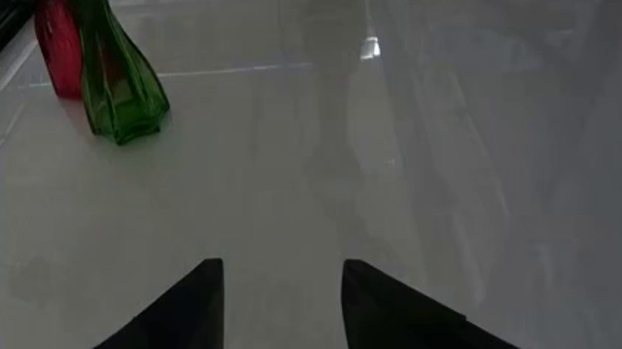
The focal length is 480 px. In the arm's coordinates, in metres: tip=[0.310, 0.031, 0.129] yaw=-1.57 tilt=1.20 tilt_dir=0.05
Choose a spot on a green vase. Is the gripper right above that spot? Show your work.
Green vase: pixel (121, 89)
Going straight down, the gripper lands: below the image
Gap right in the image ~ -0.108 m
Gap up in the image ~ 0.242 m
Image right, in the arm's axes = (cos(yaw), sin(yaw)) = (cos(-1.57), sin(-1.57)) = (0.001, -1.000)
Image up, in the arm's axes = (-sin(yaw), cos(yaw)) = (1.000, 0.001)
Move = gap right * image right + gap up * image up = -0.108 * (0.001, -1.000) + 0.242 * (1.000, 0.001) = (0.242, 0.108) m
New position = tip + move = (0.310, 0.031) + (0.242, 0.108) = (0.552, 0.139) m
Length of the move = sqrt(0.242**2 + 0.108**2) = 0.265 m
Lined up (within 0.02 m)? 0.265 >= 0.02, so no
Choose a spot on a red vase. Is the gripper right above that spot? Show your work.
Red vase: pixel (56, 30)
Going straight down, the gripper lands: below the image
Gap right in the image ~ -0.165 m
Gap up in the image ~ 0.302 m
Image right, in the arm's axes = (cos(yaw), sin(yaw)) = (cos(-1.57), sin(-1.57)) = (0.001, -1.000)
Image up, in the arm's axes = (-sin(yaw), cos(yaw)) = (1.000, 0.001)
Move = gap right * image right + gap up * image up = -0.165 * (0.001, -1.000) + 0.302 * (1.000, 0.001) = (0.302, 0.165) m
New position = tip + move = (0.310, 0.031) + (0.302, 0.165) = (0.612, 0.196) m
Length of the move = sqrt(0.302**2 + 0.165**2) = 0.344 m
Lined up (within 0.02 m)? 0.344 >= 0.02, so no
